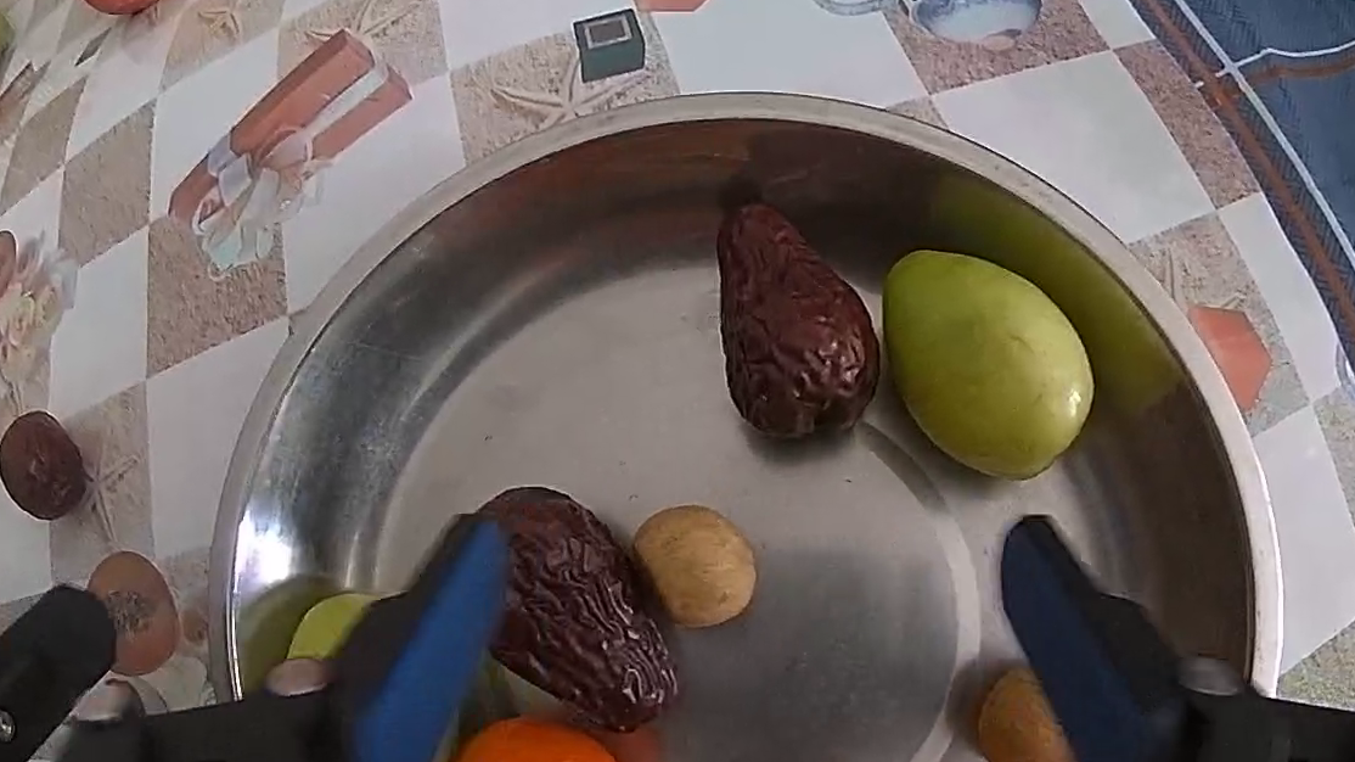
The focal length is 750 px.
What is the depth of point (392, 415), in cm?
17.1
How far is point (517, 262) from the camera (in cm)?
17.7
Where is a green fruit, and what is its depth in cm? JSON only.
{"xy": [990, 365], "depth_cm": 14.0}
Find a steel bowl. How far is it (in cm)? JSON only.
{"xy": [523, 328], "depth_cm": 18.2}
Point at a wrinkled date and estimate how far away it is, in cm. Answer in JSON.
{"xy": [578, 629], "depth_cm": 13.4}
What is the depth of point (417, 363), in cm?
17.3
